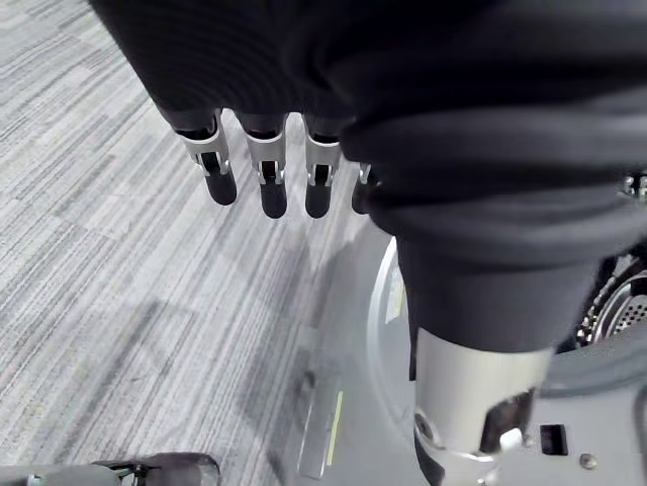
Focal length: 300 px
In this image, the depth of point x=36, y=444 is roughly 39.7 cm.
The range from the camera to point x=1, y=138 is 56.0 cm.
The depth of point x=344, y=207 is 80.4 cm.
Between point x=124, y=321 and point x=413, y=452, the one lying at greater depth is point x=124, y=321.
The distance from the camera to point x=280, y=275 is 64.3 cm.
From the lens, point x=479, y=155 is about 4.8 cm away.
